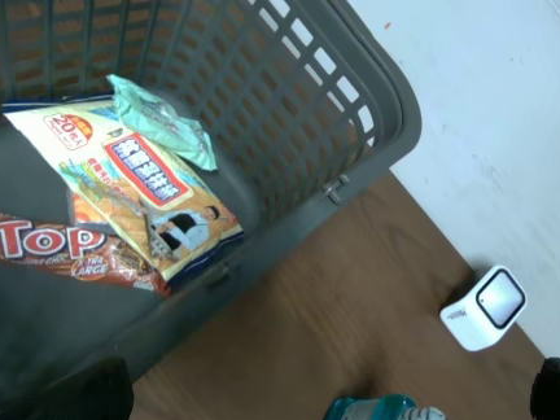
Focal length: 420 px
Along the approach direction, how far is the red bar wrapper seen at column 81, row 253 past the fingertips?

Roughly 27.9 cm.

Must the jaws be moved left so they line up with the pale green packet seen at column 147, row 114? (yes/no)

yes

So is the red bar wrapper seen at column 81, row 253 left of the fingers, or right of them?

The red bar wrapper seen at column 81, row 253? left.

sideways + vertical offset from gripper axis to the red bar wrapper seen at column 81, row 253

You'd move 23.8 cm left and 12.0 cm down.

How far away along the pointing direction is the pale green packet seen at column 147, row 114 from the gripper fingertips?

It's 37.9 cm.

